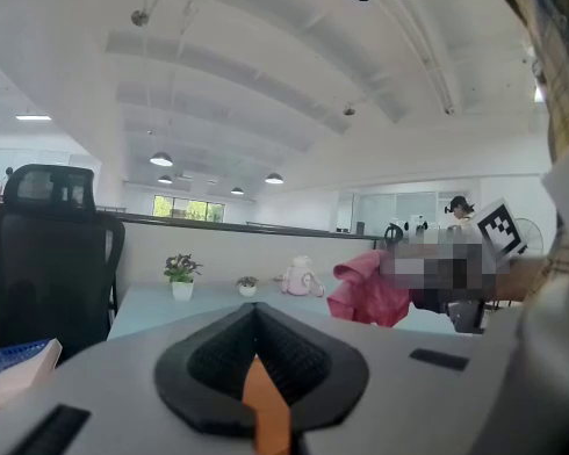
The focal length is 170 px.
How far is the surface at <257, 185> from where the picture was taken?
Around 222.0 inches

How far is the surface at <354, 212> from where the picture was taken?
Around 196.2 inches

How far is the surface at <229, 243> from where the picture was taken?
Around 28.5 inches

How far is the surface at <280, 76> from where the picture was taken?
Around 98.1 inches

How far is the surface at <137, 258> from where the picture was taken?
Around 19.8 inches

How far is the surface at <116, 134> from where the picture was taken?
Around 111.9 inches

